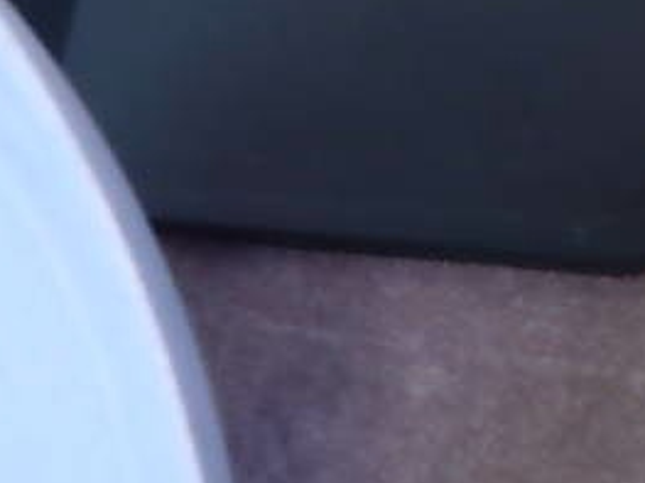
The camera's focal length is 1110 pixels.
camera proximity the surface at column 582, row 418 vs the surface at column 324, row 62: The surface at column 582, row 418.
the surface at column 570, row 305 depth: 26.8 cm.
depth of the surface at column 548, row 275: 27.3 cm.
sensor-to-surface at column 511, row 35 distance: 29.9 cm.
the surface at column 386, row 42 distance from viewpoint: 31.3 cm.
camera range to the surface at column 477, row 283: 27.9 cm.
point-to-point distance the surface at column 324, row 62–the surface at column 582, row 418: 12.4 cm.
